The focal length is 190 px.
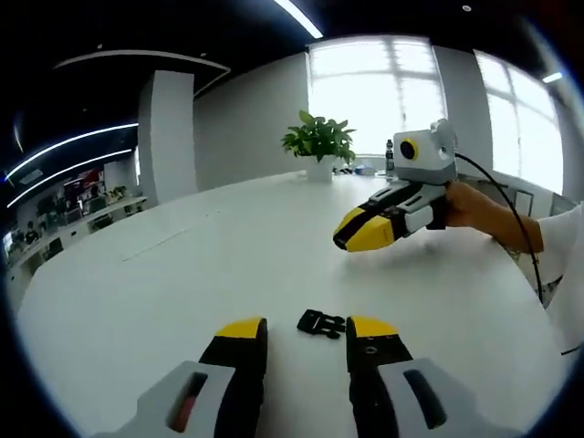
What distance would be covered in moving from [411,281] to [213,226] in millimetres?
344

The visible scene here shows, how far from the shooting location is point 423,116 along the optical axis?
1.664 meters

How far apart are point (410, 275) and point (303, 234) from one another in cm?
16.4

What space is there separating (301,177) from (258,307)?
101.0 centimetres

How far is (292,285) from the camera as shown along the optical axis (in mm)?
178

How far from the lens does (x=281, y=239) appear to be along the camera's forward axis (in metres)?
0.280

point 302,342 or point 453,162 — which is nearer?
point 302,342

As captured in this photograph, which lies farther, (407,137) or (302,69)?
(302,69)

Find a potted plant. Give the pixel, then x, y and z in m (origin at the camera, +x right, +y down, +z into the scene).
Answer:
[319,144], at (0.093, -0.401, 0.846)

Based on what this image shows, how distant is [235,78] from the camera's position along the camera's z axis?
239.1 centimetres

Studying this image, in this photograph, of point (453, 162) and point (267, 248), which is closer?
point (453, 162)

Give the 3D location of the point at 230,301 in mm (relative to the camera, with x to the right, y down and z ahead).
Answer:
(-62, 64, 157)

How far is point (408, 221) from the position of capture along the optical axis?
16.3 cm

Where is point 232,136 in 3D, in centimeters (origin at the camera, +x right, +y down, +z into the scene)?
(-110.7, -152.5, 276.0)

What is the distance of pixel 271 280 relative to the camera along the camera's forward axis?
0.611 feet

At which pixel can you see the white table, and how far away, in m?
(182, 265), 0.219 m

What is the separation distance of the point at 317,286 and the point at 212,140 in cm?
362.6

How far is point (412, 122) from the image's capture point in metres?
1.760

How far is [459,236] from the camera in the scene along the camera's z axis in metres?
0.235
